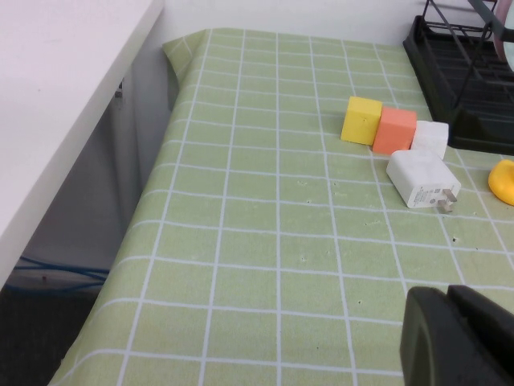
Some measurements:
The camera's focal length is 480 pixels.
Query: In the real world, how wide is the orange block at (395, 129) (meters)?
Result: Around 0.037 m
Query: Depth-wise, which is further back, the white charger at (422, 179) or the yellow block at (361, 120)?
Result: The yellow block
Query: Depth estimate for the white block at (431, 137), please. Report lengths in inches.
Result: Around 19.5 in
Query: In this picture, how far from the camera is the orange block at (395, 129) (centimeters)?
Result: Around 49.4 cm
